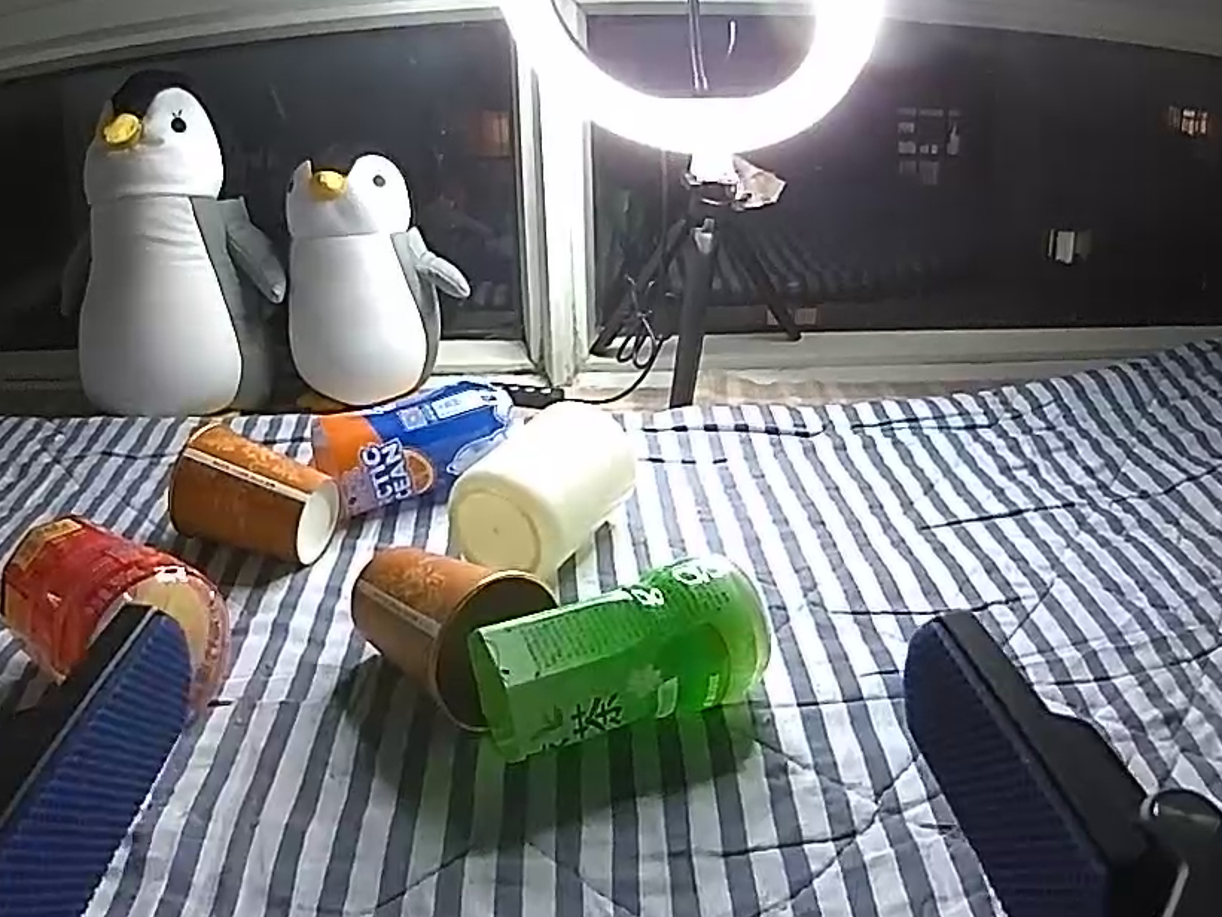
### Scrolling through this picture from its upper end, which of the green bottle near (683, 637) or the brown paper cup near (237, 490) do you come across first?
the brown paper cup

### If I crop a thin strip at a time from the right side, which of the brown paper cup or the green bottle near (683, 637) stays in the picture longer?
the brown paper cup

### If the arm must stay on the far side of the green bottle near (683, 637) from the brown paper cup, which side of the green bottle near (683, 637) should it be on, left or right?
right

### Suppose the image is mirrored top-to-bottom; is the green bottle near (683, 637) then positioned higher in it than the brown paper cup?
yes

